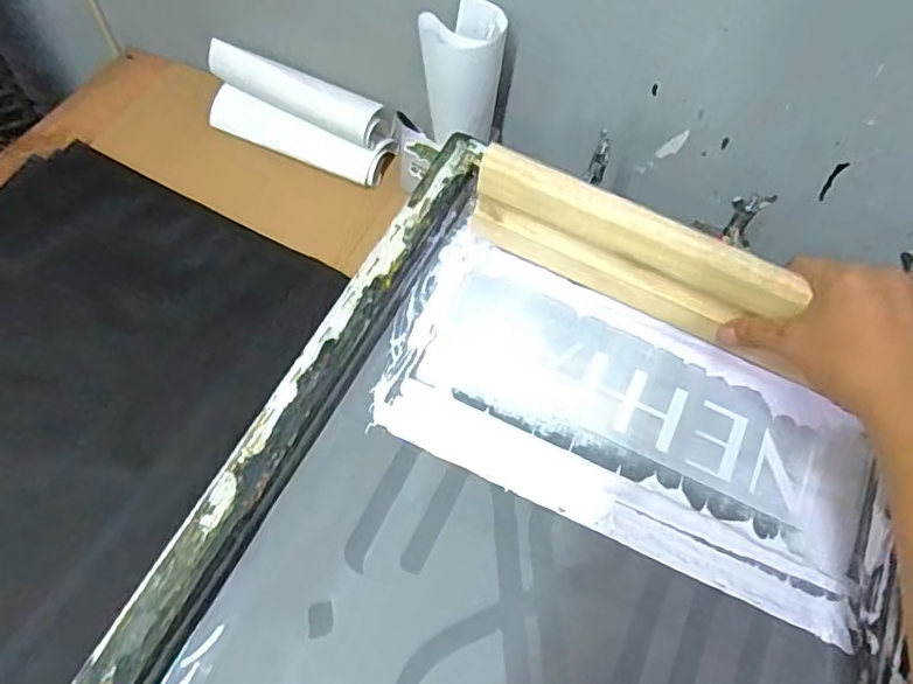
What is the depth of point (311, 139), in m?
0.792
